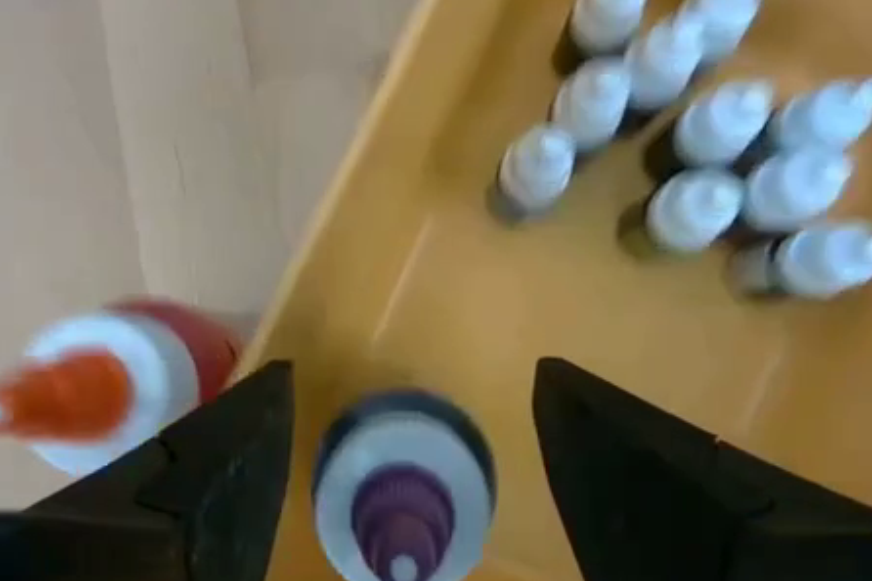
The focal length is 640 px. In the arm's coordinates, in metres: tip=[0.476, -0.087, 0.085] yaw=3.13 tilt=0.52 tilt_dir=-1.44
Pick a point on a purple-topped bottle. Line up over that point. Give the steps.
Purple-topped bottle: pixel (399, 495)
Spot straight below the gripper: (421, 388)
Gap right in the picture ≈ -0.004 m
Gap up in the picture ≈ -0.016 m
Picture right, in the arm's axes = (cos(yaw), sin(yaw)) = (cos(3.13), sin(3.13)) = (-1.000, 0.012)
Picture up, in the arm's axes = (-sin(yaw), cos(yaw)) = (-0.012, -1.000)
Move = gap right × picture right + gap up × picture up = -0.004 × (-1.000, 0.012) + (-0.016) × (-0.012, -1.000) = (0.004, 0.016) m
New position = tip + move = (0.476, -0.087) + (0.004, 0.016) = (0.480, -0.071) m
Length of the move = √(0.004² + 0.016²) = 0.016 m
Lined up before moving (within 0.02 m)? 0.016 < 0.02, so yes
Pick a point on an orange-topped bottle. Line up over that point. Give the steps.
Orange-topped bottle: pixel (85, 388)
Spot straight below the gripper: (421, 388)
Gap right in the picture ≈ -0.053 m
Gap up in the picture ≈ 0.000 m
Picture right, in the arm's axes = (cos(yaw), sin(yaw)) = (cos(3.13), sin(3.13)) = (-1.000, 0.012)
Picture up, in the arm's axes = (-sin(yaw), cos(yaw)) = (-0.012, -1.000)
Move = gap right × picture right + gap up × picture up = -0.053 × (-1.000, 0.012) + 0.000 × (-0.012, -1.000) = (0.053, -0.001) m
New position = tip + move = (0.476, -0.087) + (0.053, -0.001) = (0.529, -0.088) m
Length of the move = √(0.053² + (-0.001)²) = 0.053 m
Lined up before moving (within 0.02 m)? 0.053 ≥ 0.02, so no
